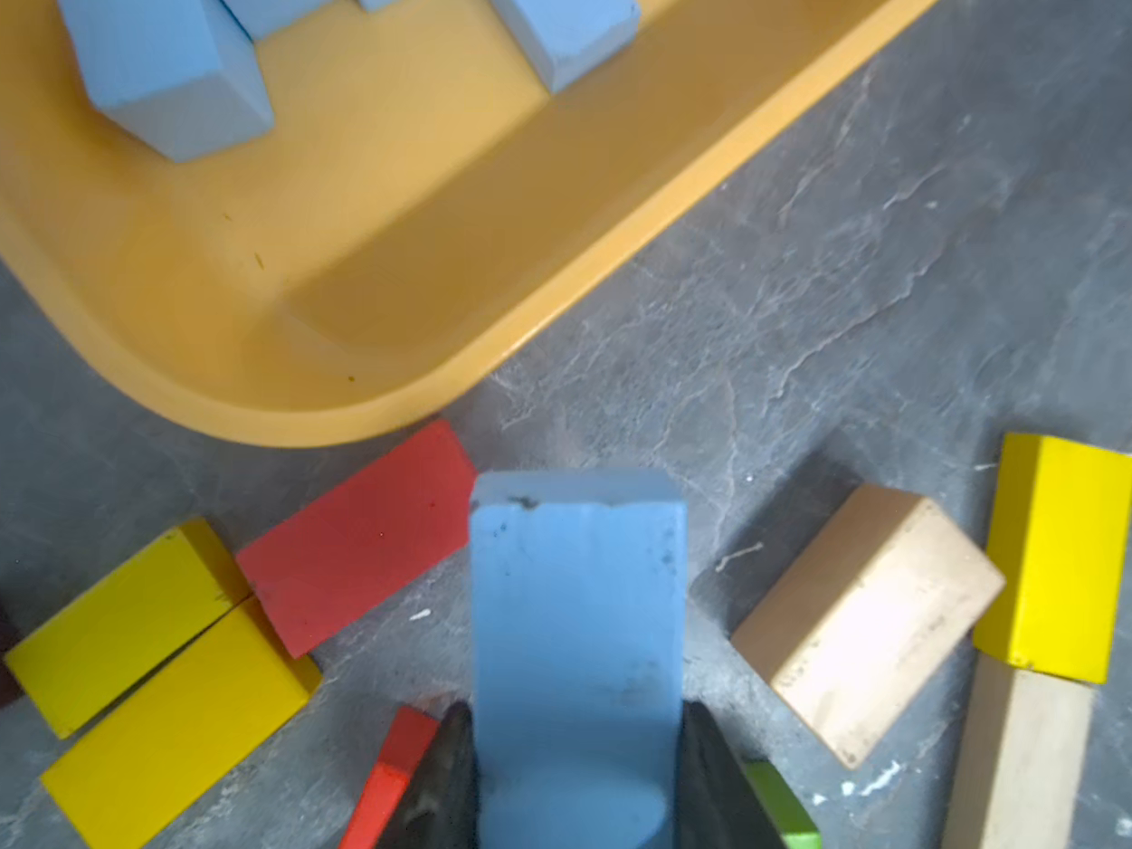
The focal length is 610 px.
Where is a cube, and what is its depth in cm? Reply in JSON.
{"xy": [160, 46], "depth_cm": 13.7}
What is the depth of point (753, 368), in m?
0.178
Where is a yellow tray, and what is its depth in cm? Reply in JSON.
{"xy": [293, 288], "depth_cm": 16.6}
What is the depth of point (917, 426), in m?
0.182
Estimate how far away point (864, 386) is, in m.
0.181
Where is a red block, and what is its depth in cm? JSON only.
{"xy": [359, 544], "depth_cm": 15.3}
